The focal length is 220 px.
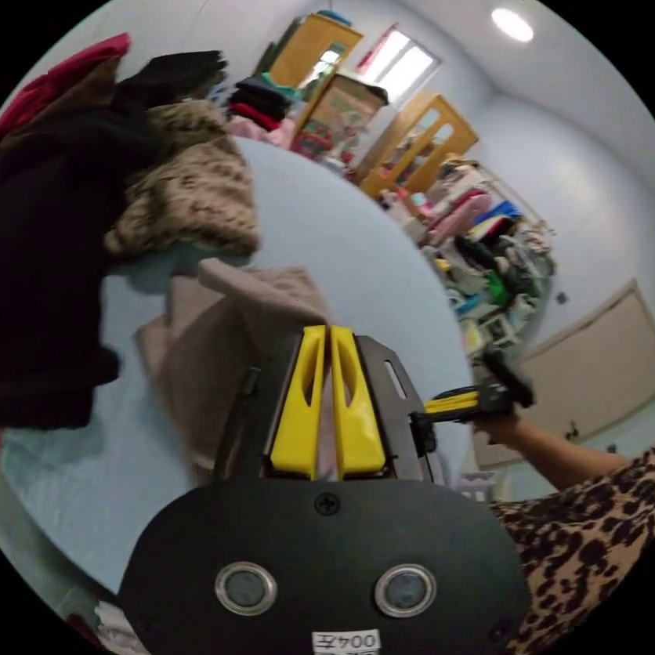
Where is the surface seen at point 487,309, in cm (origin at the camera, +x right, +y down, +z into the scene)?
(141.8, -16.8, 165.6)

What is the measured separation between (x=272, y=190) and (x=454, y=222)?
216.0 cm

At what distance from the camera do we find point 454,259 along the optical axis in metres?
1.495

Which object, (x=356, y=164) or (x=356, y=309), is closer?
(x=356, y=309)

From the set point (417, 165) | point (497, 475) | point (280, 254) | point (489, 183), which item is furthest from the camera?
point (417, 165)

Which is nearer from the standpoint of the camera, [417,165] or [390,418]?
[390,418]

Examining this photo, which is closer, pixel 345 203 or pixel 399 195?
pixel 345 203

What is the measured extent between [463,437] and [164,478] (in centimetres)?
61.8

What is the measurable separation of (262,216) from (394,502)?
1.745ft

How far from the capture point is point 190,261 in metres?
0.309

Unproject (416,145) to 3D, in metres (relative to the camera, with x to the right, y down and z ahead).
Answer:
(1.303, -2.660, 2.429)

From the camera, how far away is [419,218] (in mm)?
2183

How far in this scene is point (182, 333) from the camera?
0.823 feet

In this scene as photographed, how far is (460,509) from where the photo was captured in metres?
0.040

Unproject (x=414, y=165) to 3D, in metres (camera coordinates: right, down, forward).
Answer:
(1.346, -2.509, 2.745)

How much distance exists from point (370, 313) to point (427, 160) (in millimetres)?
3443

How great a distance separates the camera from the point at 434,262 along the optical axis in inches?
61.09

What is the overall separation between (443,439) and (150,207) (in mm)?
695

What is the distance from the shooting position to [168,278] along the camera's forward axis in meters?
0.275

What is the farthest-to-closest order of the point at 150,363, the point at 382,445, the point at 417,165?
the point at 417,165 → the point at 150,363 → the point at 382,445

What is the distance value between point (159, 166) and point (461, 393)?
677 mm

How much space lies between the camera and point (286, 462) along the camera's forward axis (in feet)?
0.195

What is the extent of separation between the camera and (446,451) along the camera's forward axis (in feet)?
1.333
